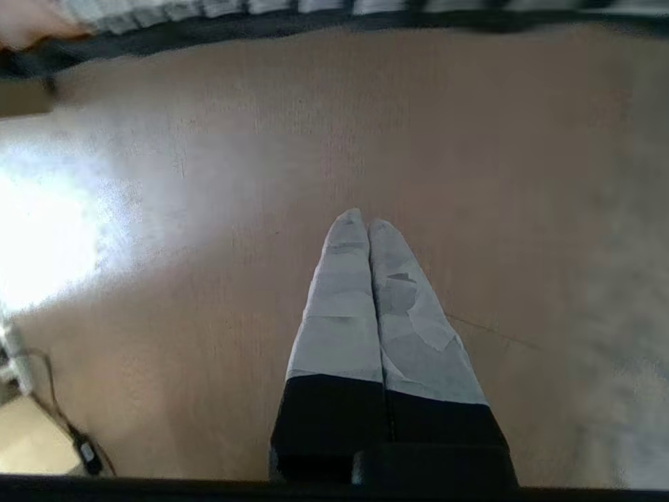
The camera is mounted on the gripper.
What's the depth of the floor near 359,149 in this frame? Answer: 12.2 inches
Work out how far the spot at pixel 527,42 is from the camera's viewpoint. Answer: 9.0 inches
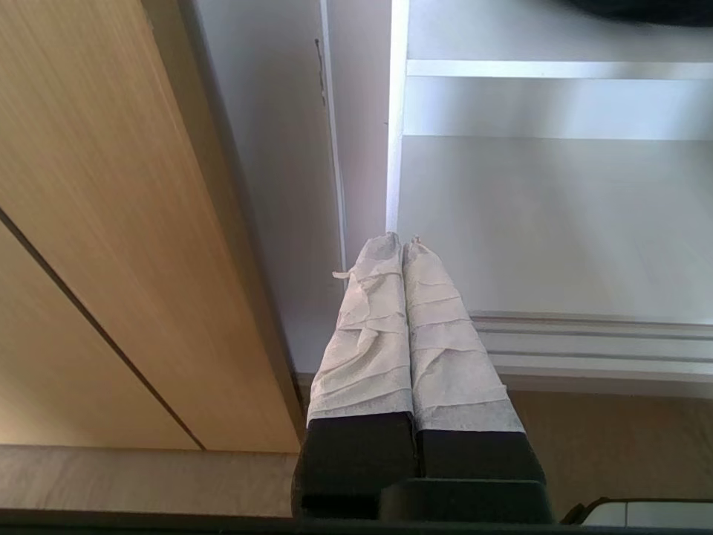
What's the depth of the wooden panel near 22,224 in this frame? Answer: 13.2 inches
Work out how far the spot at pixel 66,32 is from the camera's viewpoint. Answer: 9.0 inches
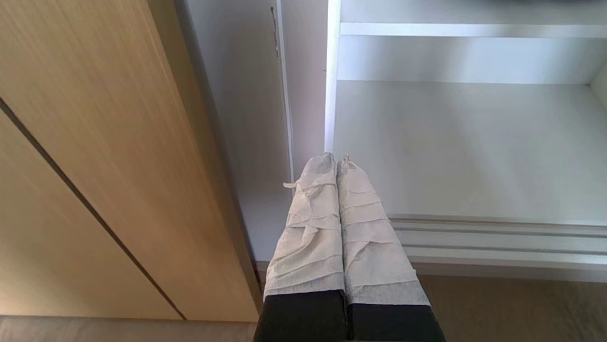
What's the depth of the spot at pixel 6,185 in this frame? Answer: 15.1 inches
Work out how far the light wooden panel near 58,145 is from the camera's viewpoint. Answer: 13.2 inches
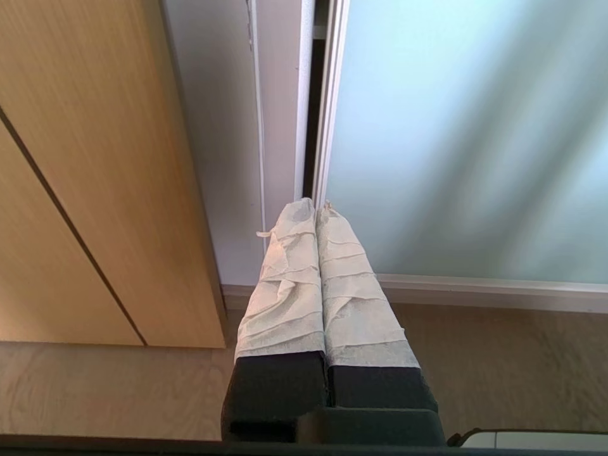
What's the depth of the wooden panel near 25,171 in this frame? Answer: 15.7 inches
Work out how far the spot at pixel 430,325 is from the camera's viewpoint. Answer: 32.1 inches
